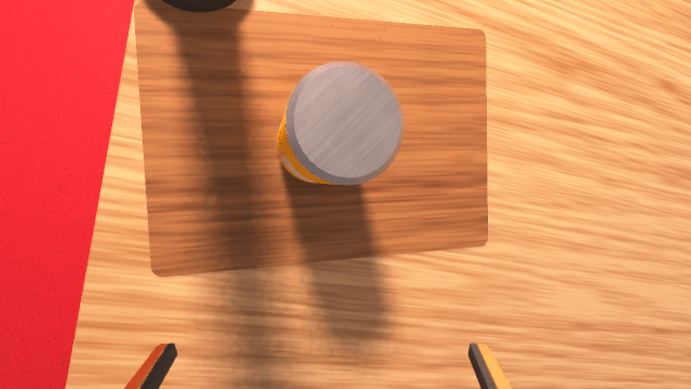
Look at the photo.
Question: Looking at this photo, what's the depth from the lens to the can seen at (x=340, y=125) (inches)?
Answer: 6.8 in

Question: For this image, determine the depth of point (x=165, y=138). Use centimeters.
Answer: 26.3 cm

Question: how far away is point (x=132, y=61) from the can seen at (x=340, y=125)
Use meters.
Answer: 0.195 m

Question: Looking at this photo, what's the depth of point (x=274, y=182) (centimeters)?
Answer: 28.5 cm

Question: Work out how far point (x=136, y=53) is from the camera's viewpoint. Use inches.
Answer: 10.1 in

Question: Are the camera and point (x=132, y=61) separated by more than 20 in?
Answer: no

